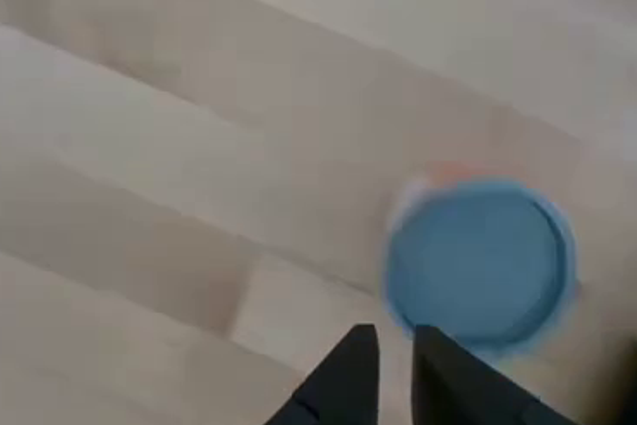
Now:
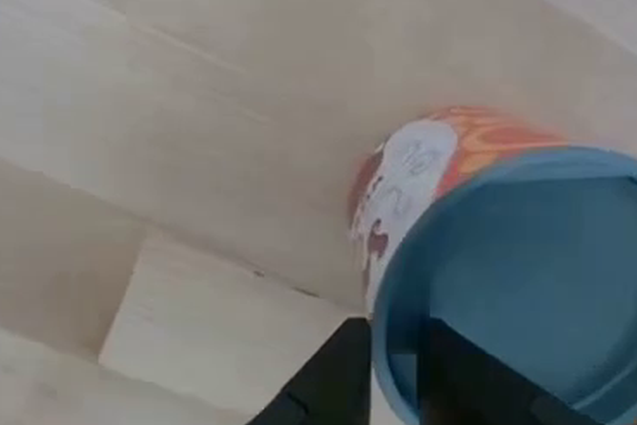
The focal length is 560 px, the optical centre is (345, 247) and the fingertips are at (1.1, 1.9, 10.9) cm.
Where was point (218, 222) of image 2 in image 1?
[302, 246]
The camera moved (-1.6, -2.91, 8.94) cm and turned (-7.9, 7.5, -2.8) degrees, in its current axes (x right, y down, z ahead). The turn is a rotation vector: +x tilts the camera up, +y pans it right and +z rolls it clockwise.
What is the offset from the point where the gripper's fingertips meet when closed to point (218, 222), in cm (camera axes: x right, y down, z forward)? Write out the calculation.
In image 1: (302, 246)
Lens distortion: small
With the camera's turn undone = (302, 246) rotated by (7.9, -7.5, 2.8) degrees = (228, 163)
Disparity in y = 163 - 222 = -59 px
Pixels from centre = 163 - 247 = -84 px
Depth = (focal length * move down - pixels from centre * move ahead) / disparity = (560 * (-2.91) - (-84) * 8.94) / (-59) = (-1629.6 - (-750.96)) / (-59) = -878.64 / (-59) = 14.9 cm
Right of the camera = (x - centre x) * depth / focal length = (218 - 345) * 14.9 / 560 = -3.4 cm
Down from the camera = (y - centre y) * depth / focal length = (222 - 247) * 14.9 / 560 = -0.7 cm
From the fingertips = (right, down, depth) - fingertips = (-3.4, -0.7, 14.9) - (1.1, 1.9, 10.9) = (-4.5, -2.6, 4.0) cm
Would the fingertips close on that exact spot? no
